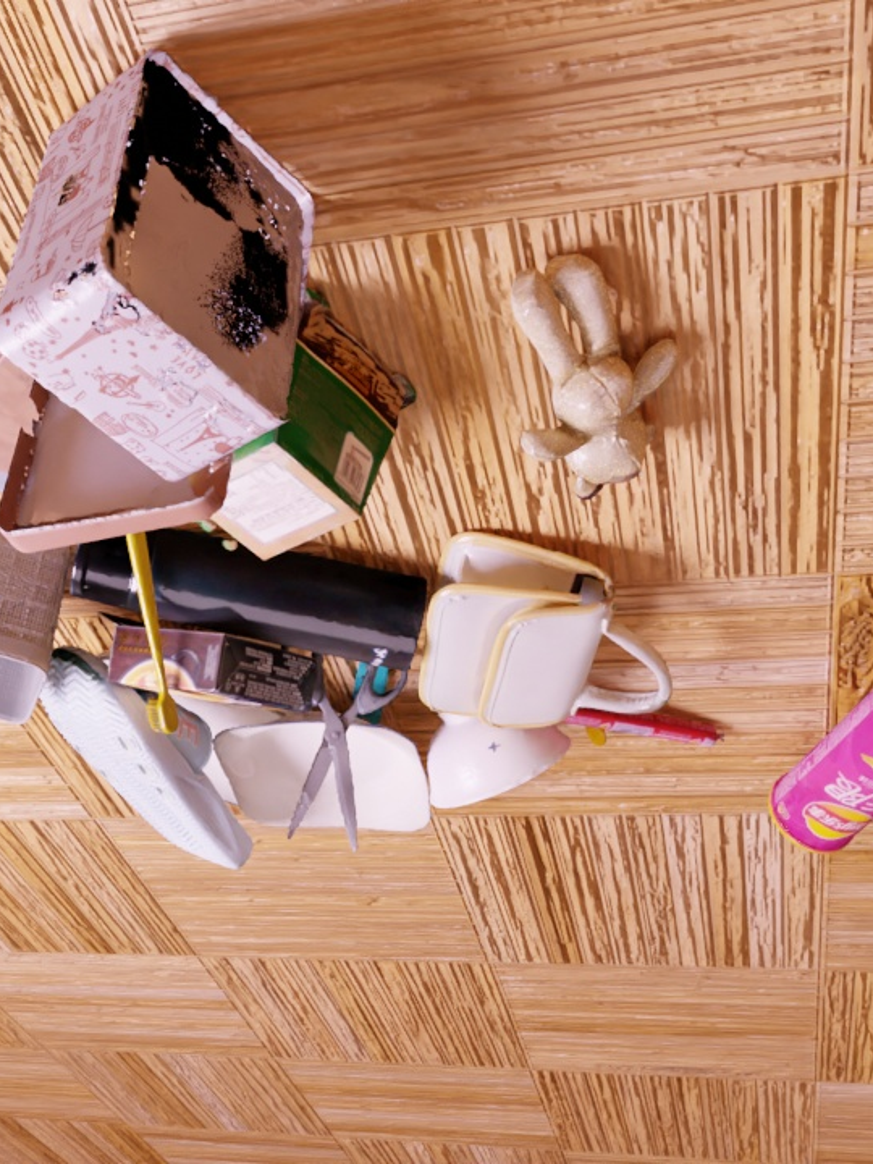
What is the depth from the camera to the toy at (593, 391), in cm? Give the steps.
Edge pixels: (571, 253), (590, 499)
Physical size across the line of sight: about 13.9 cm
Size in the image = sqrt((590 - 571)^2 + (499 - 253)^2) = 247 px
Focal length: about 1480 px
Distance = focal length * physical size / size in the image = 1480 * 13.9 / 247 = 83.3 cm
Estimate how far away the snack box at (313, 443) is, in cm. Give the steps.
Edge pixels: (362, 344), (258, 557)
Physical size across the line of sight: about 14.0 cm
Size in the image = sqrt((362 - 258)^2 + (557 - 344)^2) = 237 px
Distance = focal length * physical size / size in the image = 1480 * 14.0 / 237 = 87.4 cm
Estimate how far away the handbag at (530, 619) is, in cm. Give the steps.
Edge pixels: (418, 681), (672, 683)
Physical size across the line of sight: about 17.7 cm
Size in the image = sqrt((672 - 418)^2 + (683 - 681)^2) = 254 px
Distance = focal length * physical size / size in the image = 1480 * 17.7 / 254 = 103.1 cm
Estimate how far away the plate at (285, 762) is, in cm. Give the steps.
Edge pixels: (215, 784), (429, 794)
Physical size across the line of sight: about 17.1 cm
Size in the image = sqrt((429 - 215)^2 + (794 - 784)^2) = 214 px
Distance = focal length * physical size / size in the image = 1480 * 17.1 / 214 = 118.3 cm
